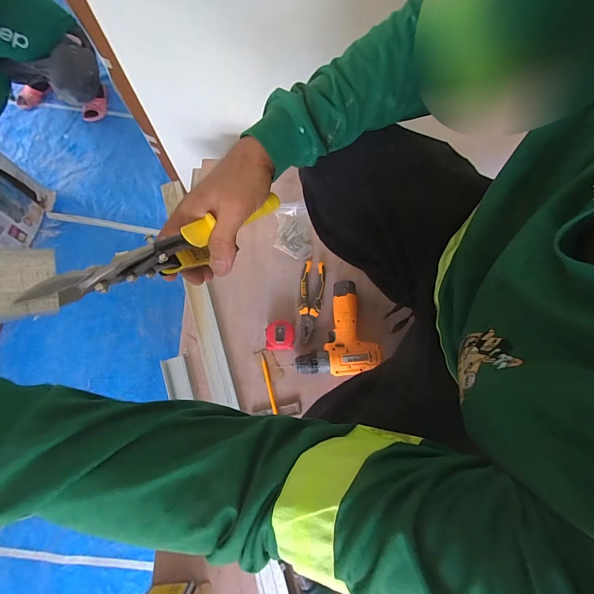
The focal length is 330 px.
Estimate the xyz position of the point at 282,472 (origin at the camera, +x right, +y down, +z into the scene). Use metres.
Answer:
(-0.010, 0.126, 0.233)

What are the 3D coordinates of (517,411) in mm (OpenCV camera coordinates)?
(130, 67, 191)

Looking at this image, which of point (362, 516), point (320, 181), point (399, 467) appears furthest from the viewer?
point (320, 181)

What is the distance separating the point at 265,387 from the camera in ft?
2.321

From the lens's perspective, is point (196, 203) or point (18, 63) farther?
point (18, 63)

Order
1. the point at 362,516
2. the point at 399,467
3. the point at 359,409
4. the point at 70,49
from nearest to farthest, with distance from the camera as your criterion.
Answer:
the point at 362,516, the point at 399,467, the point at 359,409, the point at 70,49

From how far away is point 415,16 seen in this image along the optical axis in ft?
1.022

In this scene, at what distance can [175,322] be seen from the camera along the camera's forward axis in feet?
4.898

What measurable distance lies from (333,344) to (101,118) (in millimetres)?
1942

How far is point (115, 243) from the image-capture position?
5.285 feet

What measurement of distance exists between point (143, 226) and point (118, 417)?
1.587m

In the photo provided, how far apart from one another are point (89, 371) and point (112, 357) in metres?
0.100

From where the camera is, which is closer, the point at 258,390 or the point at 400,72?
the point at 400,72

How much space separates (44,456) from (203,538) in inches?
4.55

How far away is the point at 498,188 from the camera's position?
0.925 ft

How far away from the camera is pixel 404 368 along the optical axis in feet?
1.181

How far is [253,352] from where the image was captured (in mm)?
731

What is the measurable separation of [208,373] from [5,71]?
192.9 cm

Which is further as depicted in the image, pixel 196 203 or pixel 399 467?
pixel 196 203

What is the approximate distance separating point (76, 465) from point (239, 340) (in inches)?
21.09

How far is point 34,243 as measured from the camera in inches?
62.91

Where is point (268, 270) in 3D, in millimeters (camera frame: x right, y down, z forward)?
(-68, -65, 783)

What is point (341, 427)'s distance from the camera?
10.95 inches
